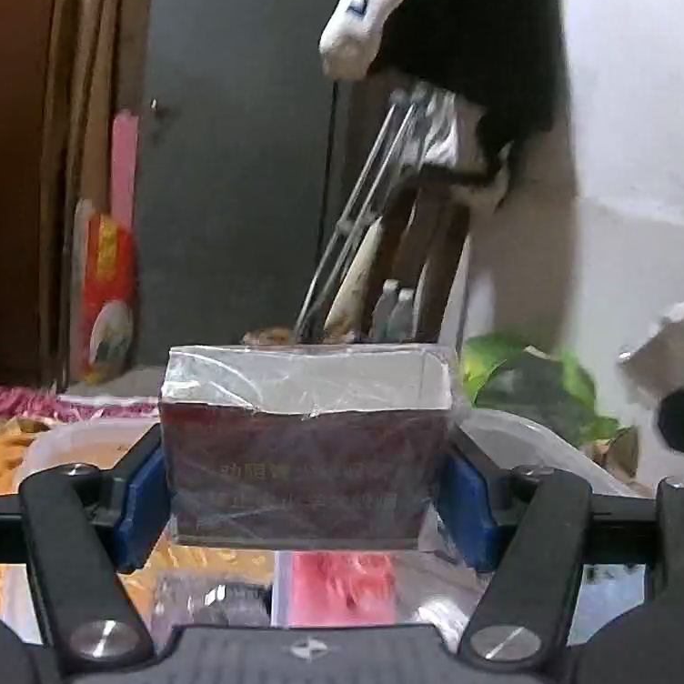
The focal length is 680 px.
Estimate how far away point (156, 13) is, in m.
2.36
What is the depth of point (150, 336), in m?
2.63
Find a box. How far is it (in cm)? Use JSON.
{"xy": [290, 449], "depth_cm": 13.0}
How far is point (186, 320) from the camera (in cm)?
266.8
